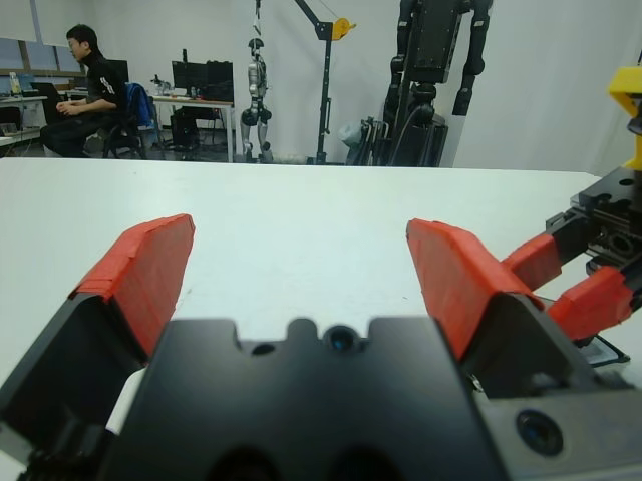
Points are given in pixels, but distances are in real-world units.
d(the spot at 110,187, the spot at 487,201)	60.9 cm.
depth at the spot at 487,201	50.2 cm.
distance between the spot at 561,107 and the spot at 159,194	304.6 cm.
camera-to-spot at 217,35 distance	270.0 cm.
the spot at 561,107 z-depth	228.2 cm.
